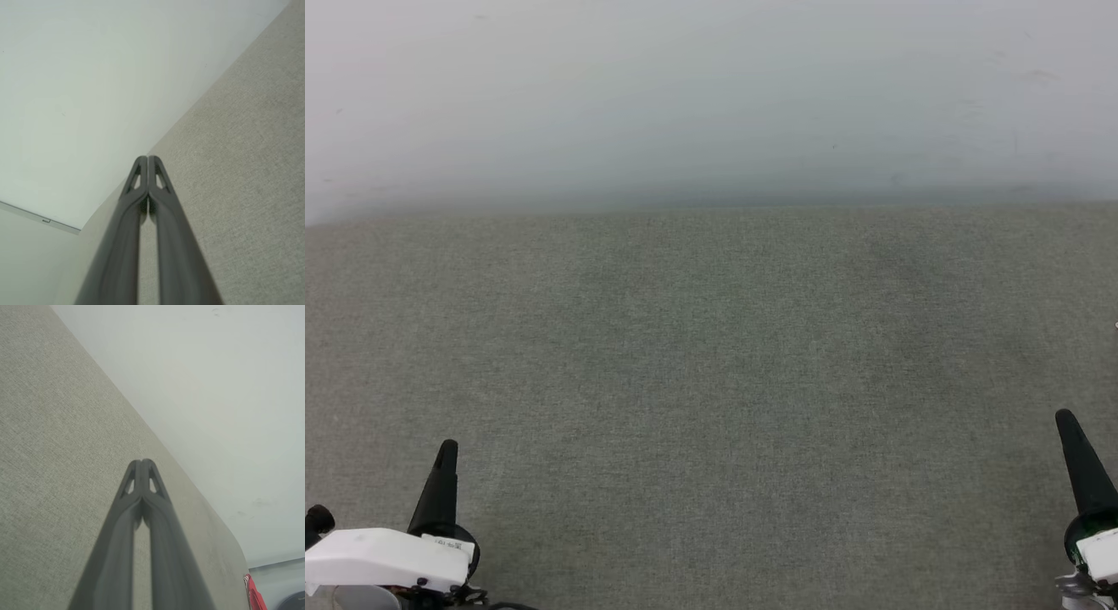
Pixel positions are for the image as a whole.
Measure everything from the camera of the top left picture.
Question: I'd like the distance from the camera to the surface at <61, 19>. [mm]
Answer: Close to 518 mm.

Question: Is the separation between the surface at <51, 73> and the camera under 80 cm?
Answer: Yes

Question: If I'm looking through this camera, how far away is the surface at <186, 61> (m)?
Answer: It's 0.569 m away.

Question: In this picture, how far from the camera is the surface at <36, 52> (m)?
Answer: Approximately 0.570 m.

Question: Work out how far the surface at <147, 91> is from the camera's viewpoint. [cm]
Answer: Approximately 62.3 cm.

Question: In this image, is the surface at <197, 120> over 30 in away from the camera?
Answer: No

